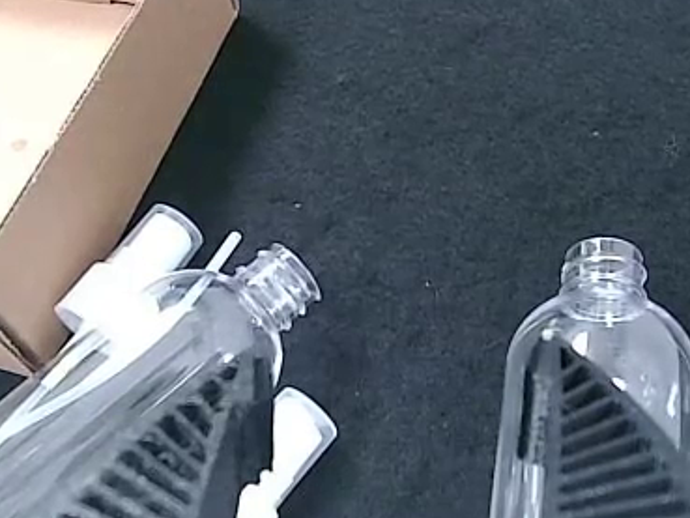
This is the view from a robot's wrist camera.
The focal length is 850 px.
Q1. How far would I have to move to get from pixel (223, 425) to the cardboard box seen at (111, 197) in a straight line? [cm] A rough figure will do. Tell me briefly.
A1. ~14 cm

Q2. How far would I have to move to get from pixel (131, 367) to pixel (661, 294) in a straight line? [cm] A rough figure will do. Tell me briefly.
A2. ~14 cm

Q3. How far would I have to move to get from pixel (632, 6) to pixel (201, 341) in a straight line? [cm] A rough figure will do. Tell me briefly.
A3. ~18 cm

